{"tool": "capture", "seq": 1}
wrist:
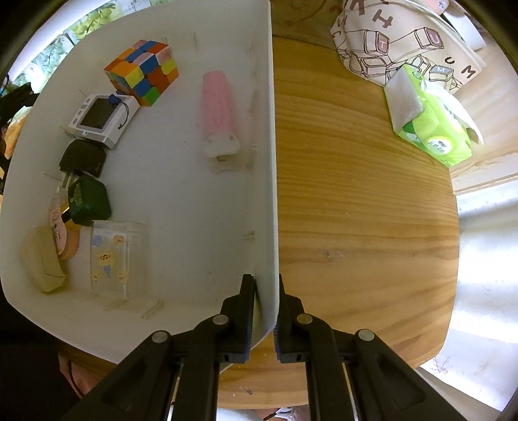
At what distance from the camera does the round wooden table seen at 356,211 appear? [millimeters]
175 millimetres
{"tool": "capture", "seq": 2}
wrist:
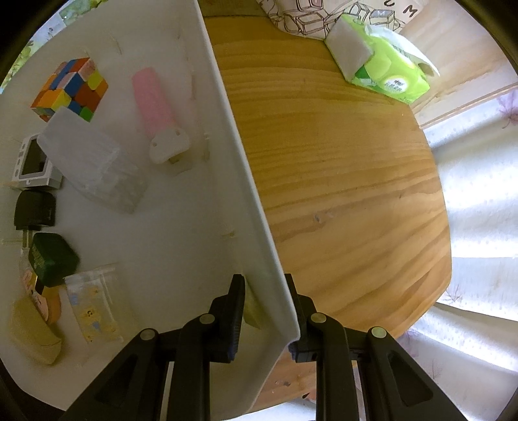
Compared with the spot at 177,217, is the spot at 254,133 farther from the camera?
yes
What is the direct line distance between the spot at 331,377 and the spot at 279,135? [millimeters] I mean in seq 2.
185 millimetres
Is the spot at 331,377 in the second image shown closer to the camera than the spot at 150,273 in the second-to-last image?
yes
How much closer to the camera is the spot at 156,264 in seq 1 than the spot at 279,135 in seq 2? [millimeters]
34 millimetres
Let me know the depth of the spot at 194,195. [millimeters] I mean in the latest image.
145 millimetres
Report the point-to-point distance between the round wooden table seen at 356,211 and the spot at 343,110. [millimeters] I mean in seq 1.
118 millimetres
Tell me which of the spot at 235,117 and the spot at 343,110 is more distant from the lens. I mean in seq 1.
the spot at 343,110
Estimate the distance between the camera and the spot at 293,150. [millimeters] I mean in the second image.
176 millimetres
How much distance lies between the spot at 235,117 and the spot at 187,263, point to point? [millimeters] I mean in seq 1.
130 millimetres
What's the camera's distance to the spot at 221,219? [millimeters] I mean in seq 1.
147 millimetres
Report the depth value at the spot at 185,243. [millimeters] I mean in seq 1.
143 millimetres
